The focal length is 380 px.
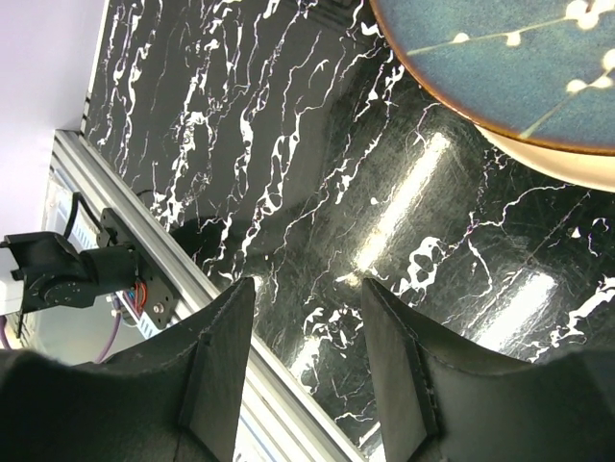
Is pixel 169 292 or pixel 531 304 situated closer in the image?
pixel 531 304

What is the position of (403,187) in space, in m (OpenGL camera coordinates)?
(0.070, 0.037, -0.289)

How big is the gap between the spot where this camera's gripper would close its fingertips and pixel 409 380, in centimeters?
7.7

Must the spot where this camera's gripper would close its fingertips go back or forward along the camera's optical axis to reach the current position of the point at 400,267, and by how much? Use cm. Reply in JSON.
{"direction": "forward", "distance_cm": 14.8}

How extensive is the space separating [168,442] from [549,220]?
0.812 ft

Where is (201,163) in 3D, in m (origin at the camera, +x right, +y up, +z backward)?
(-0.124, 0.081, -0.425)

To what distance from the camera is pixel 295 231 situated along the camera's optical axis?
35.6 centimetres

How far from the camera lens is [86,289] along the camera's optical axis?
1.493 feet

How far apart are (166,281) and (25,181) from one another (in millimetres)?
400

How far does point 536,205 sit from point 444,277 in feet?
0.258

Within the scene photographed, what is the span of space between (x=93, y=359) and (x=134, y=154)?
38.2 centimetres

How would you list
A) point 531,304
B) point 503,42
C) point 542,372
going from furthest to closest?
1. point 531,304
2. point 503,42
3. point 542,372

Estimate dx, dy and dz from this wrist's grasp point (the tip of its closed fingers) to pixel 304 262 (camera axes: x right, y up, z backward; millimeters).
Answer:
(-5, -6, -205)

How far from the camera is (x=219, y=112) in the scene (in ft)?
1.307

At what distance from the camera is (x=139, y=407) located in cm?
5.1

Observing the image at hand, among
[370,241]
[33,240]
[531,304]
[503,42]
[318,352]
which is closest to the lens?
[503,42]

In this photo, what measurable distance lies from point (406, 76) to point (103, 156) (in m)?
0.473

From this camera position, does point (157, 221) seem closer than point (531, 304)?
No

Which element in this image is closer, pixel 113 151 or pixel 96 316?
pixel 113 151

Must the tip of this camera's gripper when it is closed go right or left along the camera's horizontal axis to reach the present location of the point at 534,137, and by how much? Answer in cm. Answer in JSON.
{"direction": "right", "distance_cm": 8.3}

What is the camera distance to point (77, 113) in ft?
2.125

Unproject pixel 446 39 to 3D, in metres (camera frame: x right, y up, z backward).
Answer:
(0.056, 0.081, -0.155)

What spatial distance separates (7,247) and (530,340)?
0.516m

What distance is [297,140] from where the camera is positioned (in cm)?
34.3

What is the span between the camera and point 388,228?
30.0cm

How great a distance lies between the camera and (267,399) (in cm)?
40.5

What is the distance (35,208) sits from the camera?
70.3 cm
